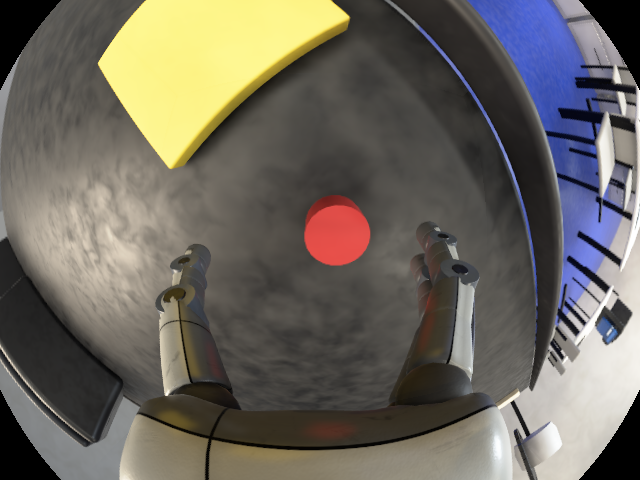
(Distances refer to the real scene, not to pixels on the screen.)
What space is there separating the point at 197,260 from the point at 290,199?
0.09 metres

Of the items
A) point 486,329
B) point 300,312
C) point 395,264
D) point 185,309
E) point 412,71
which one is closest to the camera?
point 185,309

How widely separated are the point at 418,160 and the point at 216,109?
0.534 feet

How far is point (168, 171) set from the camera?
0.15 metres

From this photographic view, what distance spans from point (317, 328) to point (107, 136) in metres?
0.33

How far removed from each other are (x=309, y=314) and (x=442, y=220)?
0.560 ft

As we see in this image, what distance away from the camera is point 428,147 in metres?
0.15

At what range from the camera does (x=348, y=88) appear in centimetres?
13.3

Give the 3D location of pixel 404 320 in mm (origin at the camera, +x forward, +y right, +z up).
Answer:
(238, 105, -100)

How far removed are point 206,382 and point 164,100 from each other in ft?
0.60

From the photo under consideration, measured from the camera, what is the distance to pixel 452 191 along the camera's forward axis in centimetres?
16.9

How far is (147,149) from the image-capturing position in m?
0.14

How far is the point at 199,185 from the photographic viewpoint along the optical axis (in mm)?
161

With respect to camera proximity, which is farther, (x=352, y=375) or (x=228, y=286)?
(x=352, y=375)

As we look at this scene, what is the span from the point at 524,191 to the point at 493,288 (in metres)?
0.15

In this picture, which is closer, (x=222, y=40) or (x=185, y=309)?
(x=185, y=309)

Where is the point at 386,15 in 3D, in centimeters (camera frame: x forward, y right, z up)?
(10.0, 5.6, 18.8)

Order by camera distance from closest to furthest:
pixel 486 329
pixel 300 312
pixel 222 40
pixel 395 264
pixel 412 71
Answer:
1. pixel 222 40
2. pixel 412 71
3. pixel 395 264
4. pixel 300 312
5. pixel 486 329

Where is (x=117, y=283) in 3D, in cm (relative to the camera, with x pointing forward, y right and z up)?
(20.9, -30.0, -6.4)

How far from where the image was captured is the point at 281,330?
0.24 metres

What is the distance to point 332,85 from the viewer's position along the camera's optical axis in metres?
0.13

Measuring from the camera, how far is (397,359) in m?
0.28
